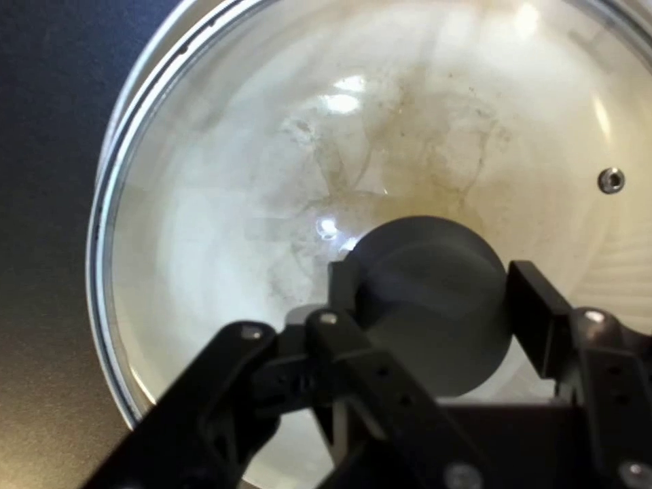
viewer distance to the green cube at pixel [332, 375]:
Green cube not visible
camera-to-point [212, 342] distance:
11 cm
estimated depth of point [174, 346]:
22 cm
